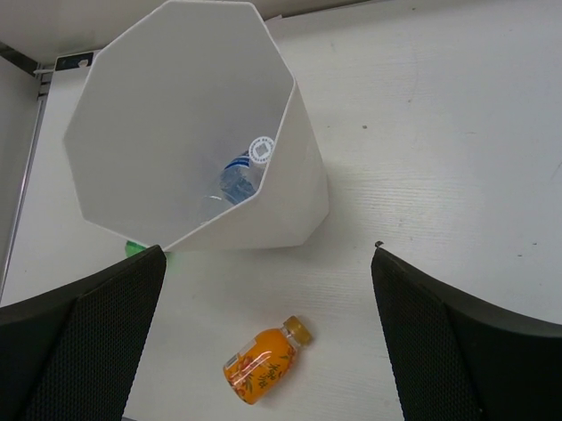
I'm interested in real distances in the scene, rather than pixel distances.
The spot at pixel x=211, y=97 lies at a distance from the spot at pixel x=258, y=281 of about 27.5 centimeters.
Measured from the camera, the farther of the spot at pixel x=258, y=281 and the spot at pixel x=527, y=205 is the spot at pixel x=258, y=281.
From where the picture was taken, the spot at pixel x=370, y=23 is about 55.9 centimeters away.
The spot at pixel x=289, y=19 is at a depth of 61.1 centimeters.
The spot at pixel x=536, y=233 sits 42.1 centimeters from the camera.
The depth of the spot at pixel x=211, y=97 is 38.9 centimeters.
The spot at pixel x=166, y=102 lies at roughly 37.4 centimeters from the camera.
